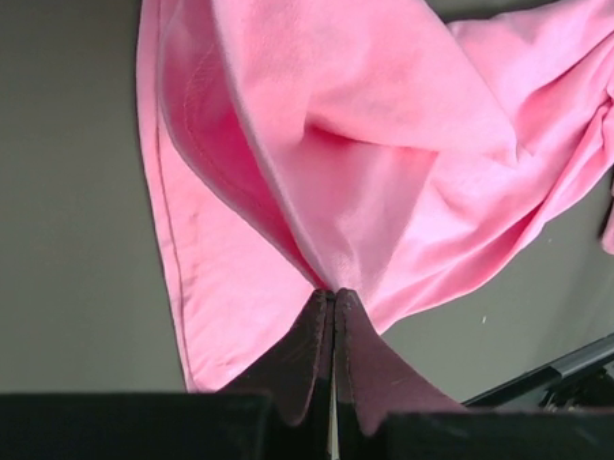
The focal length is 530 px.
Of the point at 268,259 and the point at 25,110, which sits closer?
the point at 25,110

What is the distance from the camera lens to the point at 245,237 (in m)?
0.272

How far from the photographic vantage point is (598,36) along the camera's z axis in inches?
12.13

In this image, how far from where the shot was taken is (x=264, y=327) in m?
0.315

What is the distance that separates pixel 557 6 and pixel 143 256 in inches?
10.24

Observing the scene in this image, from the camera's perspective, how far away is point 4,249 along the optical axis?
215mm

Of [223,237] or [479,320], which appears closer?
[223,237]

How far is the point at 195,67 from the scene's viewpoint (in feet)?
0.626

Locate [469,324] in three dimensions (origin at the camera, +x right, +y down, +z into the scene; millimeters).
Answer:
(141, 82, 456)

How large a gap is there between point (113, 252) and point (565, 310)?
1.604 ft

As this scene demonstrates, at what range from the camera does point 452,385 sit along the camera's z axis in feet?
1.663

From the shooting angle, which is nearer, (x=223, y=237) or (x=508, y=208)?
(x=223, y=237)

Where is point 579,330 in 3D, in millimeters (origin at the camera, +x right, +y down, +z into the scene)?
(323, 119, 612)

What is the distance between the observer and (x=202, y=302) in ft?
0.919

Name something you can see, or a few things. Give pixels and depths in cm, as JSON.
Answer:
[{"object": "cloth", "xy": [338, 124], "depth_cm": 22.5}]

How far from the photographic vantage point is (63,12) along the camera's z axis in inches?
7.18

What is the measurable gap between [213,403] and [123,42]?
0.627 ft

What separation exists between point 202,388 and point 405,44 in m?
0.221
